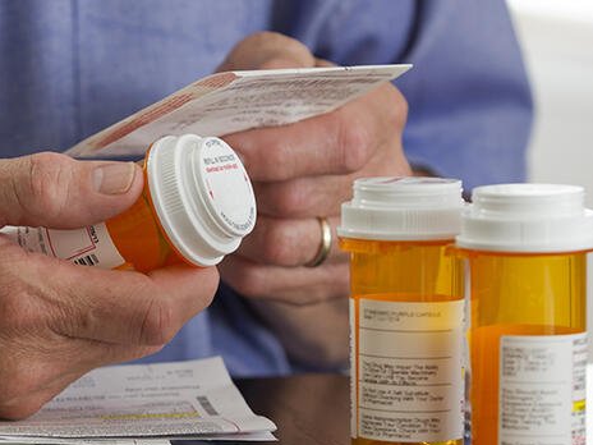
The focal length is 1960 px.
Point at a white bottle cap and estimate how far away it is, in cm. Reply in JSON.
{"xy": [201, 196], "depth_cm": 58.8}
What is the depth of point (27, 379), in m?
0.641
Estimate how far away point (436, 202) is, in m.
0.587
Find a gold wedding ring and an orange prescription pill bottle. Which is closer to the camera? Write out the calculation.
Gold wedding ring: at (323, 243), depth ≈ 80.2 cm
Orange prescription pill bottle: at (404, 324), depth ≈ 58.5 cm
Comparison: 58.5 < 80.2
Closer: orange prescription pill bottle
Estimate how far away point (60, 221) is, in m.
0.608
